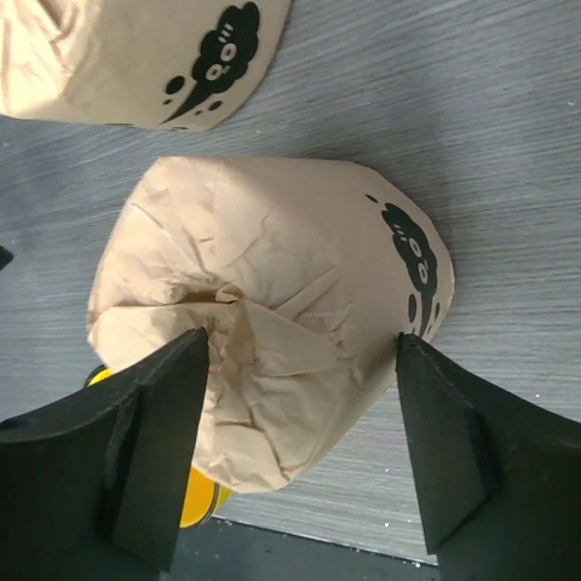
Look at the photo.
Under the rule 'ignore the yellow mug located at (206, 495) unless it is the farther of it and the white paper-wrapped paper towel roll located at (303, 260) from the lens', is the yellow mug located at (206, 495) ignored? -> no
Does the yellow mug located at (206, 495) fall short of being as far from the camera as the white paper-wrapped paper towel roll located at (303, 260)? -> no
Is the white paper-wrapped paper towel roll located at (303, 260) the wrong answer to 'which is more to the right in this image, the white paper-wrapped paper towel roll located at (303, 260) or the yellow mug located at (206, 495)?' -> no
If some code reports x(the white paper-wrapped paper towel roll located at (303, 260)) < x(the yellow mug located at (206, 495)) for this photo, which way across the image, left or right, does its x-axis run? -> left
